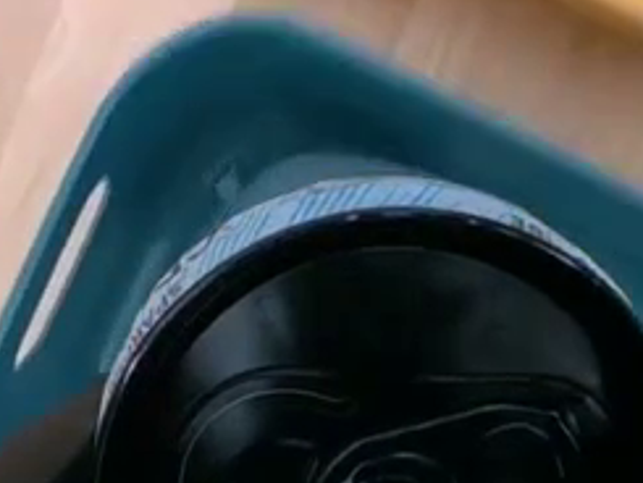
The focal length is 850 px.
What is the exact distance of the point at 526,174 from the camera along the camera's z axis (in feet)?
0.644

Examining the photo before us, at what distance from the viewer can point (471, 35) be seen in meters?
0.254

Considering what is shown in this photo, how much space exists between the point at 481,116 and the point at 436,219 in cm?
10.8

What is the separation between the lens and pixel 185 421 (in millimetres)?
77

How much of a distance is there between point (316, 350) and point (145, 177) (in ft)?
0.479

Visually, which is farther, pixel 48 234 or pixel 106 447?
pixel 48 234

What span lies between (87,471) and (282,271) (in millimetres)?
27

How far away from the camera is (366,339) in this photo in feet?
0.253

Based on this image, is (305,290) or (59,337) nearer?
(305,290)

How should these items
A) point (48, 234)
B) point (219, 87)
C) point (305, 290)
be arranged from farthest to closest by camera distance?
1. point (219, 87)
2. point (48, 234)
3. point (305, 290)

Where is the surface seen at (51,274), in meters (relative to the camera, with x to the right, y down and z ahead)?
(-0.060, 0.007, 0.186)

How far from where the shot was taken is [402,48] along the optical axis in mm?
254

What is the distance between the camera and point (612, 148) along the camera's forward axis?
0.259m

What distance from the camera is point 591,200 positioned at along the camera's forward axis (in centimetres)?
19.5

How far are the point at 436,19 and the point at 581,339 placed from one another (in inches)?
7.52

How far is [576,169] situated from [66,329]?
126mm

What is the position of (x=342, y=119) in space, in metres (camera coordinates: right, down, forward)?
(0.005, -0.030, 0.212)

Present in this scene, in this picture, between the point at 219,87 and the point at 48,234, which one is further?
the point at 219,87

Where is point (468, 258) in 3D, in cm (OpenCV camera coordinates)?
(1.3, 0.2, 7.6)

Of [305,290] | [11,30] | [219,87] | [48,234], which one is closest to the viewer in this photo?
[305,290]

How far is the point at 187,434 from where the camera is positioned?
7.7 cm

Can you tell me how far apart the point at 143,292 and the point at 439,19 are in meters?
0.118

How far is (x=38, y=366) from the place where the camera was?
19.9 cm
